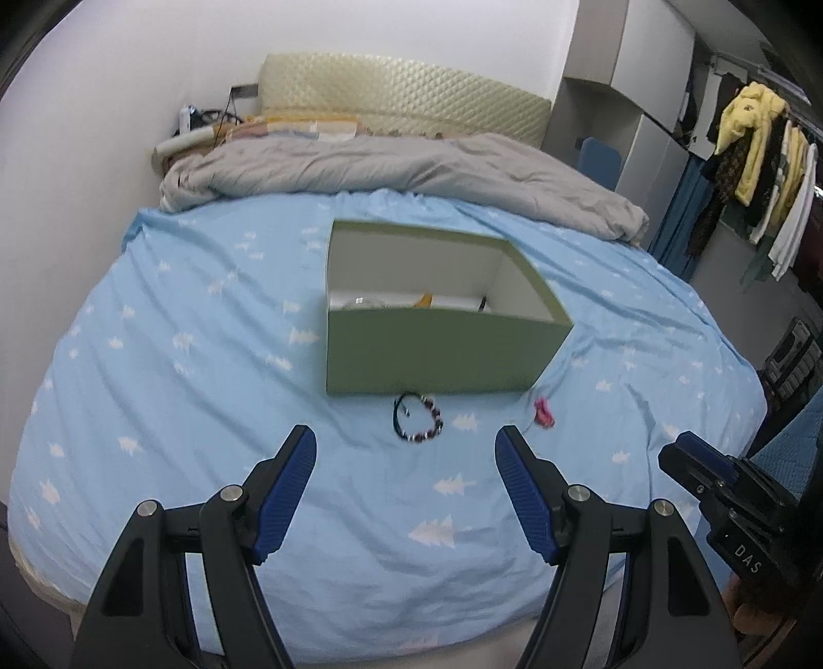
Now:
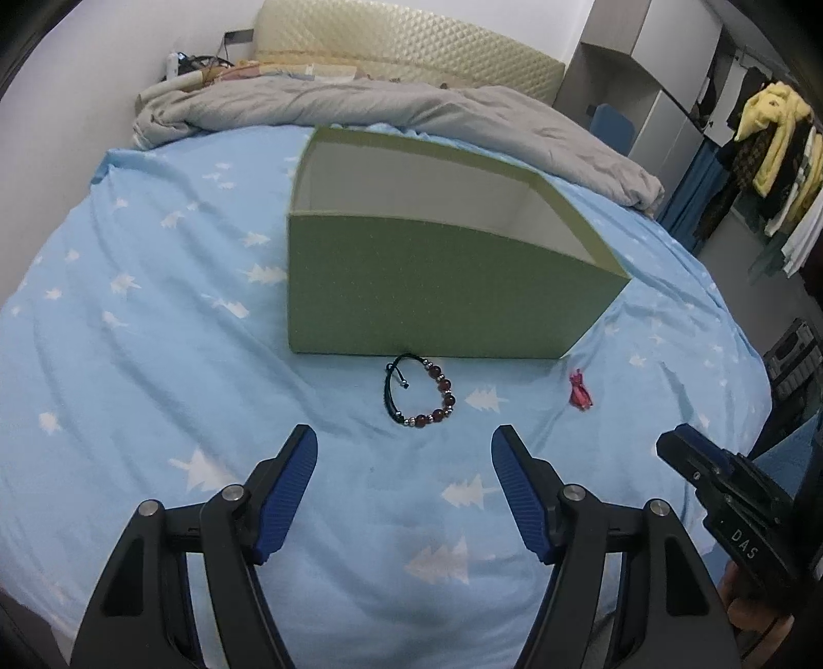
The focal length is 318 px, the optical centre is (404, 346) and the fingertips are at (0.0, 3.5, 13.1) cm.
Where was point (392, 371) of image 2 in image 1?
[398, 404]
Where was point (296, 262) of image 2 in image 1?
[331, 337]
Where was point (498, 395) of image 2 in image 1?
[476, 419]
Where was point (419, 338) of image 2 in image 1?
[416, 380]
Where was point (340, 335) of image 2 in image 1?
[361, 381]
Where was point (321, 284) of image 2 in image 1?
[348, 349]
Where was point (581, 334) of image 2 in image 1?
[542, 371]
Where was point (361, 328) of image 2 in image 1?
[375, 376]
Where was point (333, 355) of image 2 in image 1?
[357, 395]
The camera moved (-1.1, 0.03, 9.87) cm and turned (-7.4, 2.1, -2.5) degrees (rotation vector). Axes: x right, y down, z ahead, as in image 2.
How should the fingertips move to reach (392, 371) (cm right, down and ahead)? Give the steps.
In image 1: (398, 404)
Lens distortion: small
With the camera's turn undone = (398, 404) rotated by (7.4, -2.1, 2.5) degrees = (385, 362)
Disparity in y = 362 - 371 = -9 px, too small to triangulate
Depth by eye ≈ 22.1 cm
Right of the camera = (x - centre x) * depth / focal length = (392 - 404) * 22.1 / 318 = -0.8 cm
Down from the camera = (y - centre y) * depth / focal length = (371 - 346) * 22.1 / 318 = 1.7 cm
Offset = (right, down, depth) - fingertips = (-0.8, 1.7, 22.1) - (0.0, 3.5, 13.1) = (-0.8, -1.8, 9.0) cm
Would the fingertips close on that exact spot? no
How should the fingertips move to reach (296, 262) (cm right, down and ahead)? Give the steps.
In image 1: (331, 337)
Lens distortion: too large to triangulate
Depth by eye ≈ 15.4 cm
Right of the camera ≈ -5.6 cm
Down from the camera ≈ -4.3 cm
Offset = (right, down, depth) - fingertips = (-5.6, -4.3, 15.4) - (0.0, 3.5, 13.1) = (-5.6, -7.8, 2.3) cm
Would the fingertips close on that exact spot? no
